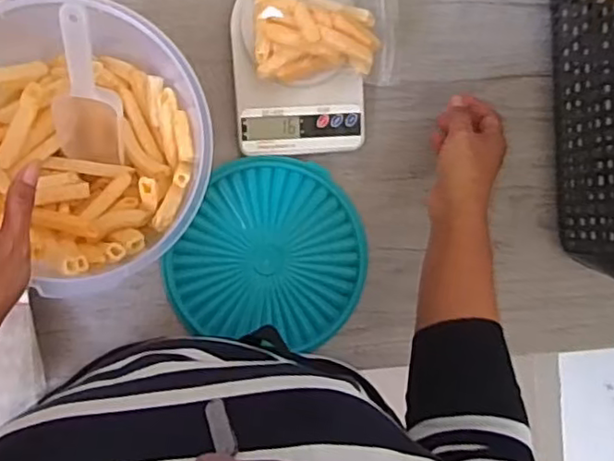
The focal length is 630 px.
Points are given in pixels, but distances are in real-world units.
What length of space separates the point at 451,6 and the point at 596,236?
11.55 inches

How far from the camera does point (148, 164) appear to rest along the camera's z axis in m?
0.556

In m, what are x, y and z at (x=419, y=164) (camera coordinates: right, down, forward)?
(0.120, -0.070, 0.694)

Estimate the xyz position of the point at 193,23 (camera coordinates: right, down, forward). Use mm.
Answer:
(-118, -214, 660)

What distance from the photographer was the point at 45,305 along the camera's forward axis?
616mm

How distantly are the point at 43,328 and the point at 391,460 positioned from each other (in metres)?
0.437

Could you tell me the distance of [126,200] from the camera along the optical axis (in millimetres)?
548

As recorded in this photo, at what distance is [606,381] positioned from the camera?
50.12 inches

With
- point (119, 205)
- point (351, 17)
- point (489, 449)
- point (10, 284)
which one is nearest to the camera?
point (10, 284)

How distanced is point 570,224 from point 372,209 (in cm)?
22.0

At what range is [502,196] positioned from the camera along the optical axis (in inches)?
27.83

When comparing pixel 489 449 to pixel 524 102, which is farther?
pixel 524 102

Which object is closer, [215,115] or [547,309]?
[215,115]

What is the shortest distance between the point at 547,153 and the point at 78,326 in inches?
20.99

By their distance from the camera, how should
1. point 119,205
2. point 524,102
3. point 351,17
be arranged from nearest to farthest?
point 119,205 < point 351,17 < point 524,102

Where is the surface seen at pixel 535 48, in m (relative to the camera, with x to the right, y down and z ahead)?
(0.243, -0.194, 0.704)

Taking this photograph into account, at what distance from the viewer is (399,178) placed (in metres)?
0.695

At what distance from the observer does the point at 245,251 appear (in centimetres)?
65.6

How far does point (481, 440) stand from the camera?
1.575 ft

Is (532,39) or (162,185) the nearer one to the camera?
(162,185)

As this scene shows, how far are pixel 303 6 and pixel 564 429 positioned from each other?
1.190 m

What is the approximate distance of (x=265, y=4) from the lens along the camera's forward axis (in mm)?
596

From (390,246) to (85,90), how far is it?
1.195 ft
